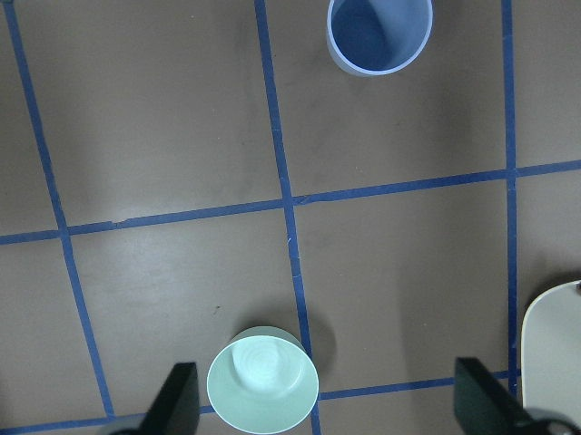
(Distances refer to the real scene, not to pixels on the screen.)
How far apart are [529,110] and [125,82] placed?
0.406 meters

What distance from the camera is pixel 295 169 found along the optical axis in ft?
1.442

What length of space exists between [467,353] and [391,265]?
141mm

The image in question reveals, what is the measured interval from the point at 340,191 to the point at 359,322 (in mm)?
152

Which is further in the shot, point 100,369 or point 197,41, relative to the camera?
point 100,369

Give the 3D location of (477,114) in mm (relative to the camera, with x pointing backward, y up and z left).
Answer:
(-426, 104, -187)

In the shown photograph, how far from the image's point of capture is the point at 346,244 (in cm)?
45.7

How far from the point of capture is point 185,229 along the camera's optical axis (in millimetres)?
455

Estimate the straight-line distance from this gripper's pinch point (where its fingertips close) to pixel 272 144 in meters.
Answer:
0.306

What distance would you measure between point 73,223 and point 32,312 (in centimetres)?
12.0

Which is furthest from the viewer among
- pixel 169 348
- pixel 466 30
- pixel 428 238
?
pixel 169 348

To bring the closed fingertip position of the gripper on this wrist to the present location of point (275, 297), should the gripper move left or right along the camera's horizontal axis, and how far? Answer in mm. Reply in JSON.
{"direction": "left", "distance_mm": 31}

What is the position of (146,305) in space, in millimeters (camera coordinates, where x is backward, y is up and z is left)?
(-475, -100, 164)

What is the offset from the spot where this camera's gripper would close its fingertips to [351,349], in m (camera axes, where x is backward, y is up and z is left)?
(-0.326, -0.094, -0.056)

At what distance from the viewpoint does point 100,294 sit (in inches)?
18.60

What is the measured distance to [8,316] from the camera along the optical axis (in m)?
0.479

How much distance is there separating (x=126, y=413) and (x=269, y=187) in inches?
12.86

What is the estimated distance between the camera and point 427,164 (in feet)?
1.435

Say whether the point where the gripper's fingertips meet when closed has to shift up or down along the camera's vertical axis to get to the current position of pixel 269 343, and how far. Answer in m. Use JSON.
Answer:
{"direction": "down", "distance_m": 0.087}

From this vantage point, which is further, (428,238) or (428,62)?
(428,238)

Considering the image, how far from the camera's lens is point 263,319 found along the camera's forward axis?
0.478 metres

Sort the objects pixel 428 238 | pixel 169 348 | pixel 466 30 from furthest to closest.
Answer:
pixel 169 348
pixel 428 238
pixel 466 30

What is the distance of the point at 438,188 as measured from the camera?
0.443 m

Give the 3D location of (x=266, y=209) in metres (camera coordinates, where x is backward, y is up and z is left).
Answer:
(-0.449, 0.008, 0.028)

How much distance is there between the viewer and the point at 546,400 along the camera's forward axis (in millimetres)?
488

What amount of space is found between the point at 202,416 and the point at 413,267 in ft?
1.005

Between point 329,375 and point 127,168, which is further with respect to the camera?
point 329,375
